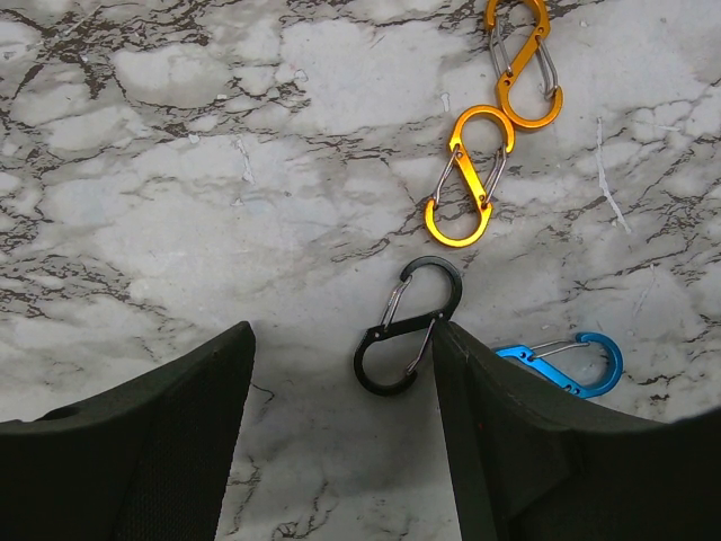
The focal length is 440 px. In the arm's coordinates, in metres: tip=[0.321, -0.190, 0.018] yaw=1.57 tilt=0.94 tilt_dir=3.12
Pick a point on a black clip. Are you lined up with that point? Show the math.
Black clip: pixel (389, 329)
Where the gripper would land, going straight down: (343, 330)
Gap right in the picture ≈ 0.015 m
Gap up in the picture ≈ 0.001 m
Picture right, in the arm's axes = (cos(yaw), sin(yaw)) = (cos(1.57), sin(1.57)) = (0.001, 1.000)
Picture up, in the arm's axes = (-sin(yaw), cos(yaw)) = (-1.000, 0.001)
Move = gap right × picture right + gap up × picture up = 0.015 × (0.001, 1.000) + 0.001 × (-1.000, 0.001) = (-0.001, 0.015) m
Target = tip + move = (0.321, -0.190) + (-0.001, 0.015) = (0.320, -0.175) m
Distance to move = √((-0.001)² + 0.015²) = 0.015 m
Lined up (within 0.02 m)? 0.015 < 0.02, so yes
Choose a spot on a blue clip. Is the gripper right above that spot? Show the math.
Blue clip: pixel (526, 354)
Where the gripper would land, going straight down: (343, 330)
Gap right in the picture ≈ 0.062 m
Gap up in the picture ≈ -0.008 m
Picture right, in the arm's axes = (cos(yaw), sin(yaw)) = (cos(1.57), sin(1.57)) = (0.001, 1.000)
Picture up, in the arm's axes = (-sin(yaw), cos(yaw)) = (-1.000, 0.001)
Move = gap right × picture right + gap up × picture up = 0.062 × (0.001, 1.000) + (-0.008) × (-1.000, 0.001) = (0.008, 0.062) m
Target = tip + move = (0.321, -0.190) + (0.008, 0.062) = (0.329, -0.128) m
Distance to move = √(0.008² + 0.062²) = 0.063 m
Lined up (within 0.02 m)? 0.063 ≥ 0.02, so no
